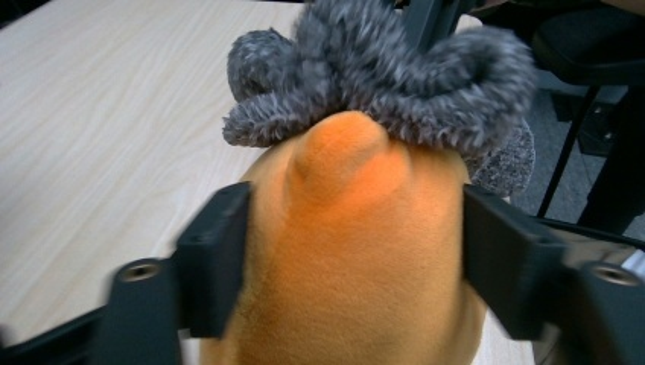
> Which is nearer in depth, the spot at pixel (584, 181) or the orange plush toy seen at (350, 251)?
the orange plush toy seen at (350, 251)
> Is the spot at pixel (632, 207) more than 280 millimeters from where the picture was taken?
yep
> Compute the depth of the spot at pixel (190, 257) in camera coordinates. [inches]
2.6 inches
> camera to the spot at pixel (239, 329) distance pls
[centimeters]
8.2 centimeters
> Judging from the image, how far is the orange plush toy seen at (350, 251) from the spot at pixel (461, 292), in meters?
0.034 meters
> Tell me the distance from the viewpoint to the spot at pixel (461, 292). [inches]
3.4 inches
